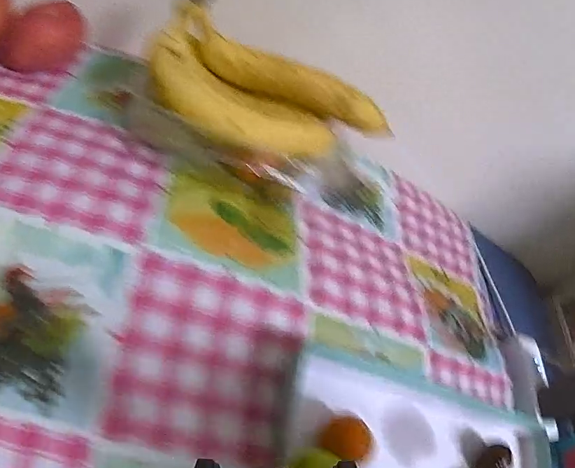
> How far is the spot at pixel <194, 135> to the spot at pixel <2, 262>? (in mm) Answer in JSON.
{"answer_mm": 164}
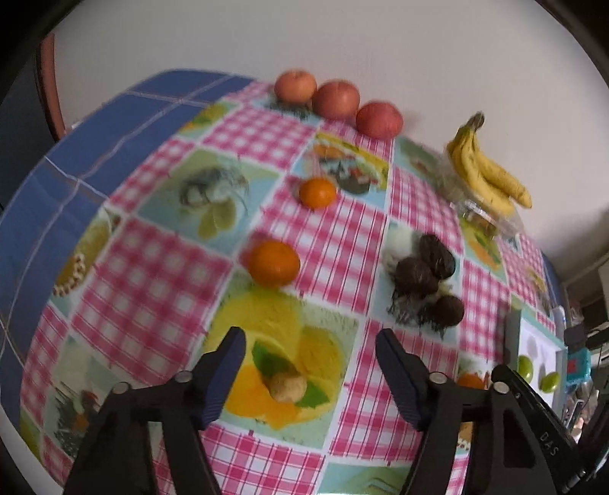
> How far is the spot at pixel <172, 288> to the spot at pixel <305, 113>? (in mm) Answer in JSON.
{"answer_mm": 330}
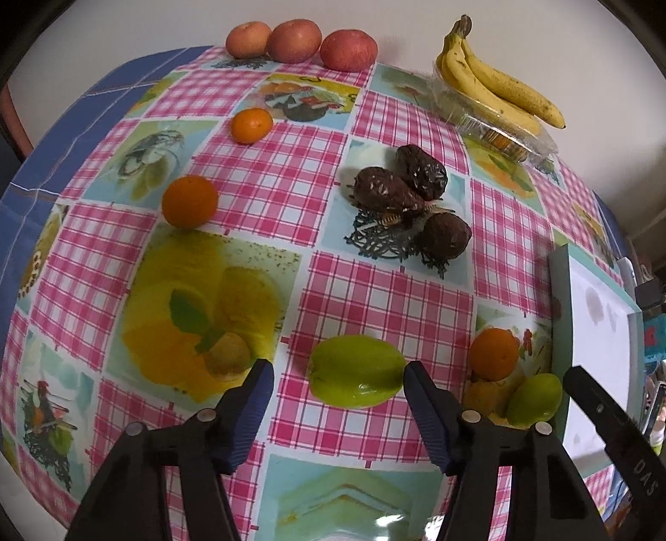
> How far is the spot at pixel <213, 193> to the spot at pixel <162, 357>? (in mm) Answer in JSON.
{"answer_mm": 109}
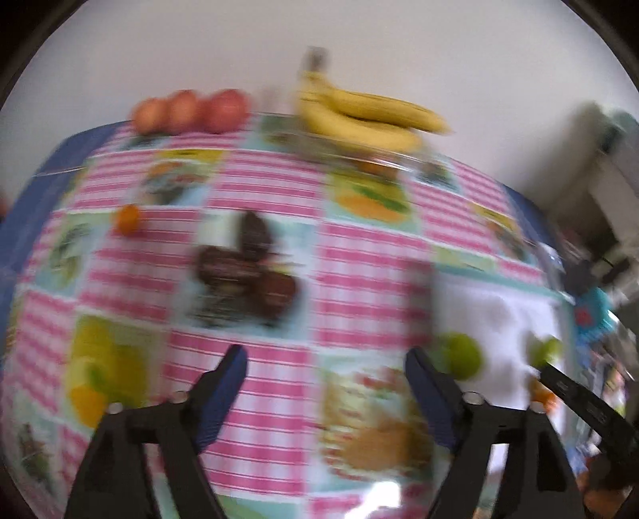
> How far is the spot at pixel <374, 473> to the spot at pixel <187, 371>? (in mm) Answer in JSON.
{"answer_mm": 169}
